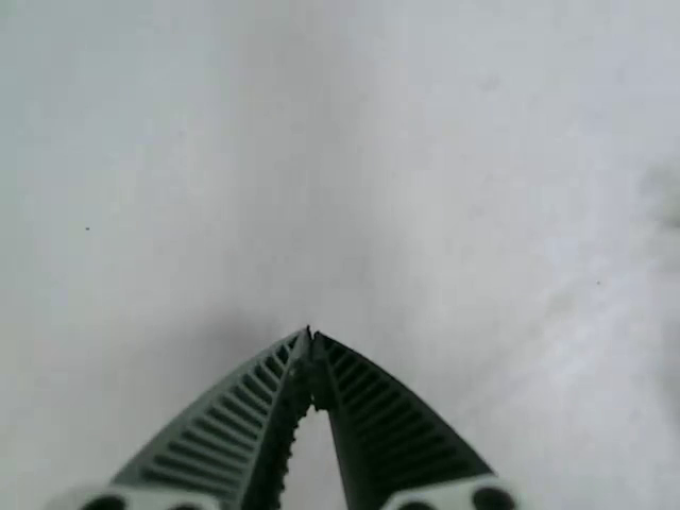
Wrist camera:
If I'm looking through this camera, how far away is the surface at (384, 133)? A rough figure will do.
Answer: Around 18 cm.
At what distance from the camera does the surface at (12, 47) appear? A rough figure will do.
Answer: Its depth is about 21 cm.
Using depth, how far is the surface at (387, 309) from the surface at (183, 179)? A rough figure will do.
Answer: That's roughly 9 cm.
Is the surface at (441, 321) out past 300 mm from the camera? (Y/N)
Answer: N.
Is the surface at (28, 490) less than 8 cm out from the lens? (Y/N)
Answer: N.
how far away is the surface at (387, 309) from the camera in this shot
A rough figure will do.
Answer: Estimated at 16 cm.
